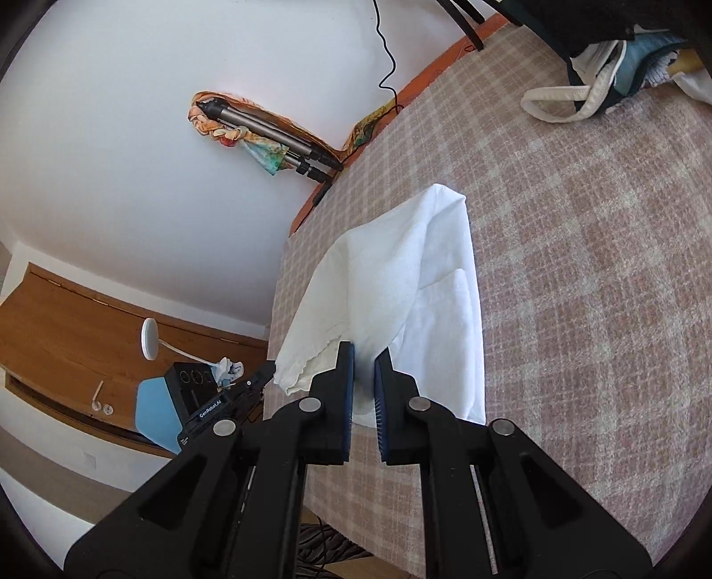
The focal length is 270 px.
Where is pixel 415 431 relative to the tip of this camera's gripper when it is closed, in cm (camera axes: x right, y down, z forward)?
(1.6, 0.7, -5.8)

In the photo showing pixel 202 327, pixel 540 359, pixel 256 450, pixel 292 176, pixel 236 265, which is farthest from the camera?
pixel 202 327

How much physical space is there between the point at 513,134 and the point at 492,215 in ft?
0.262

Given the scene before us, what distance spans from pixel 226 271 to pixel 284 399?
811 mm

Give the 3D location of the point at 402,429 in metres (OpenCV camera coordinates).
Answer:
(0.013, 0.043, 0.072)

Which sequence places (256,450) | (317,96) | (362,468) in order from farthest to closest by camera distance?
(317,96) → (362,468) → (256,450)

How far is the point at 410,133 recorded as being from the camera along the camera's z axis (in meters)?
0.329

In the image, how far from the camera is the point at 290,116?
459 mm

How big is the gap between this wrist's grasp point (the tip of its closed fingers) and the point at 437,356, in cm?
8.4

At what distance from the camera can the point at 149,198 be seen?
65.3 centimetres

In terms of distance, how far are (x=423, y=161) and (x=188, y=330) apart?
1722 mm

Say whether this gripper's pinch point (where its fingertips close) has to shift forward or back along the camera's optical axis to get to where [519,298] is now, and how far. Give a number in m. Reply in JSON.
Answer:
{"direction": "forward", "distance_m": 0.028}

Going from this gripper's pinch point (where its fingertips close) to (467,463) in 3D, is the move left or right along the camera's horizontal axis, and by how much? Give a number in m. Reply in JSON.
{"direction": "right", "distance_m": 0.026}

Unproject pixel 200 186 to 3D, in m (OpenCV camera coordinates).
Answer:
(-0.429, -0.257, 0.632)

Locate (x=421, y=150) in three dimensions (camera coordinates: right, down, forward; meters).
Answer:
(0.076, -0.156, 0.297)

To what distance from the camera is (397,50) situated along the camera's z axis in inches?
12.86

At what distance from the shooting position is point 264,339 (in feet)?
5.893

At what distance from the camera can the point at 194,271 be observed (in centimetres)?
110.6

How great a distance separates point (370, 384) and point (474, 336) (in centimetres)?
9.5

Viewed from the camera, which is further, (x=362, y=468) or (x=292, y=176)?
(x=292, y=176)

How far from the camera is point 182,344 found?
4.617ft

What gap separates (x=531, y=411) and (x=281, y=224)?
0.788m

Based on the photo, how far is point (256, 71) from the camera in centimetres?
35.9

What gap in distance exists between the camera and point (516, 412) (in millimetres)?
134

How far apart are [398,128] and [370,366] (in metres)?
0.364

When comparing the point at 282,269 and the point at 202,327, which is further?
the point at 202,327

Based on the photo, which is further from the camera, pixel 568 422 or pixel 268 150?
pixel 268 150
